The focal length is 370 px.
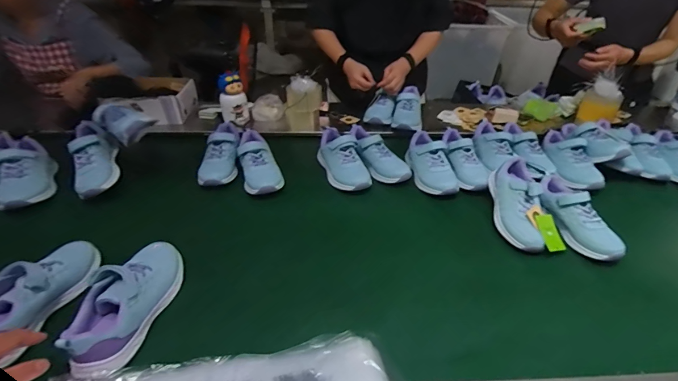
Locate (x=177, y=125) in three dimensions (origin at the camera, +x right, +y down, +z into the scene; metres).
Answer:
(-0.516, -0.210, 1.237)

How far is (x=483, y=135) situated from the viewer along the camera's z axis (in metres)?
1.020

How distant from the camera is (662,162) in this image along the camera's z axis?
0.931 metres

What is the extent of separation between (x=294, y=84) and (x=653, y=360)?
106.0 cm

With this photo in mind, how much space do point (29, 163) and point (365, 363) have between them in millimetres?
961

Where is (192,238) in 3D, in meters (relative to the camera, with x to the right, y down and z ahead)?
(-0.376, 0.123, 0.989)

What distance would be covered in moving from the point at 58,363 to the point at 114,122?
0.544 m

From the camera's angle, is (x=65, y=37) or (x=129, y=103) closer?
(x=129, y=103)

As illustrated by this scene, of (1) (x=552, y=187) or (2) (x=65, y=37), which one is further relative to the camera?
(2) (x=65, y=37)

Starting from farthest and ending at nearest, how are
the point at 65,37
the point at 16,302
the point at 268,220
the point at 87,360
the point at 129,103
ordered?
the point at 65,37, the point at 129,103, the point at 268,220, the point at 16,302, the point at 87,360

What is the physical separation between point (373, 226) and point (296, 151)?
413mm

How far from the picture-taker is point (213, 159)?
96.8 centimetres

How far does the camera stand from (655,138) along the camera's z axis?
1003mm

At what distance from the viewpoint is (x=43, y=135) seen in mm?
1137

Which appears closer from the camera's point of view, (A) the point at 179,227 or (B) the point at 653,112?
(A) the point at 179,227

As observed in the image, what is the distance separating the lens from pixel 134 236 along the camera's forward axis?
957 mm

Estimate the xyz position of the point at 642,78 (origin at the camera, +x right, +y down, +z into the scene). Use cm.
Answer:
(114.5, -42.4, 129.4)

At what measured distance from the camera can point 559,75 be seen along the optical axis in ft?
5.045

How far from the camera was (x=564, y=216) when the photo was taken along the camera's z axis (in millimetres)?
752

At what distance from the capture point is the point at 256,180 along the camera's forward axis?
3.007ft

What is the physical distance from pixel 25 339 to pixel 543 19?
1.584m

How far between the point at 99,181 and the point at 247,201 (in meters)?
0.331

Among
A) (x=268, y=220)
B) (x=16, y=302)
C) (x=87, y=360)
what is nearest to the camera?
(x=87, y=360)
